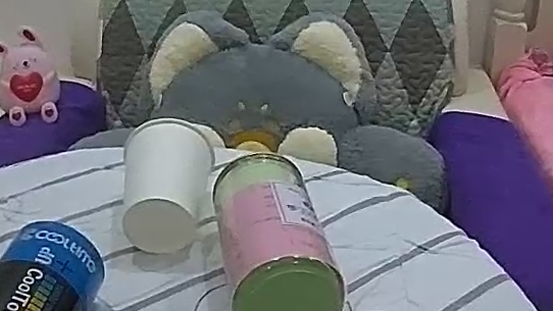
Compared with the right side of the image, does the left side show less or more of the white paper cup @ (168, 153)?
More.
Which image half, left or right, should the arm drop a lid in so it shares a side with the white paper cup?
Left.
